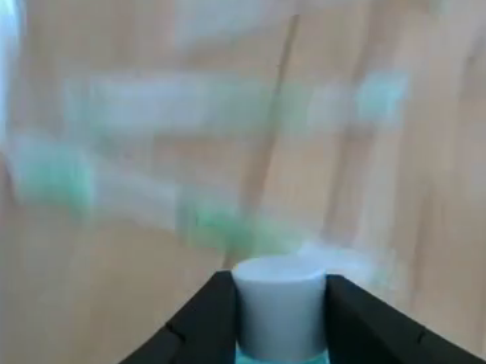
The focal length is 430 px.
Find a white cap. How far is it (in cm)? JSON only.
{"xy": [281, 282], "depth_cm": 9.3}
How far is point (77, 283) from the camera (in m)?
0.162
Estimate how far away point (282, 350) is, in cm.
9.5
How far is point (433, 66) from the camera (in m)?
0.287
